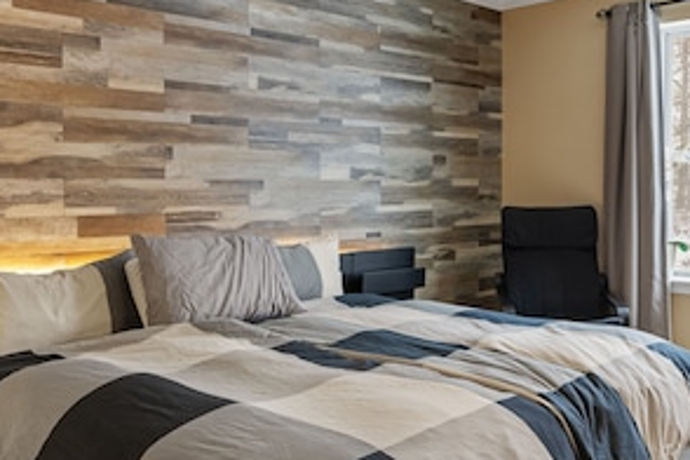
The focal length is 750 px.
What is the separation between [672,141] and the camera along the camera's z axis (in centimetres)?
457

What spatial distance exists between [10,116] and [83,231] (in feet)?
1.88

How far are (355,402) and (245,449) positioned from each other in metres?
0.39

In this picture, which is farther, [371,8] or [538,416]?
[371,8]

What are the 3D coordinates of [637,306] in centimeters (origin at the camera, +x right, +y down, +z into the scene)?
(176, 46, 442)

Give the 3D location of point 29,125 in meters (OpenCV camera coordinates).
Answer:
(-1.31, -0.44, 3.26)

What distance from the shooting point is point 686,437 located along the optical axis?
7.71ft

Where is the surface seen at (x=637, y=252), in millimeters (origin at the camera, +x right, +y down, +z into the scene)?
(1762, 132, 4413)

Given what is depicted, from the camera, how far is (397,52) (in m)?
4.62

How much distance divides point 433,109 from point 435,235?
832mm

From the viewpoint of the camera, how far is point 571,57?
4.86 metres

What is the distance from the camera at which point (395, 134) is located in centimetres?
465

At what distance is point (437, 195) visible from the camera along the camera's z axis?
4.93 metres

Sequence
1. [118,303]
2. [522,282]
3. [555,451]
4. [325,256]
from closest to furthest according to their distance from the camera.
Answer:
[555,451], [118,303], [325,256], [522,282]

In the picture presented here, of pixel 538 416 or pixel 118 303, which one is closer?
pixel 538 416

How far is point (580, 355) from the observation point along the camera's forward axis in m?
2.36

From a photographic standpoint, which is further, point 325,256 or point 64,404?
point 325,256

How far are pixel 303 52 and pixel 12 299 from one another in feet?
6.74

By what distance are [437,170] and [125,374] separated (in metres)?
3.04

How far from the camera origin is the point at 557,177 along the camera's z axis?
499cm

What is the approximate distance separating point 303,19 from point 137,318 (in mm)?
1920

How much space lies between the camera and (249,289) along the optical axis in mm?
3230

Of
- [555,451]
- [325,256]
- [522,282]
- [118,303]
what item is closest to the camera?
[555,451]
